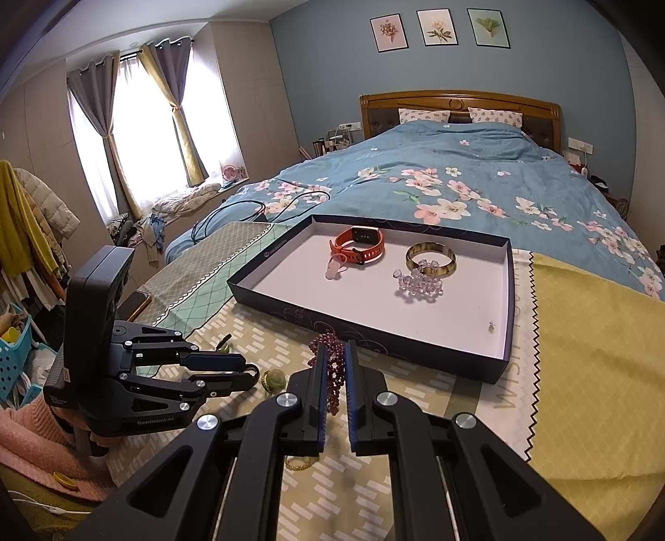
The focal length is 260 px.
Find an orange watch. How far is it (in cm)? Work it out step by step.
Position in the image: (358, 233)
Edge pixels: (330, 245), (384, 245)
Size in the image = 384 − 330 = 54 px
Physical size ≈ 6.9 cm
Depth = focal length × physical size / size in the image = 260 × 6.9 / 54 = 33.2 cm
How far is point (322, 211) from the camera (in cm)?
61.9
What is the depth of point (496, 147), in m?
1.15
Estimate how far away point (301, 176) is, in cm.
115.2
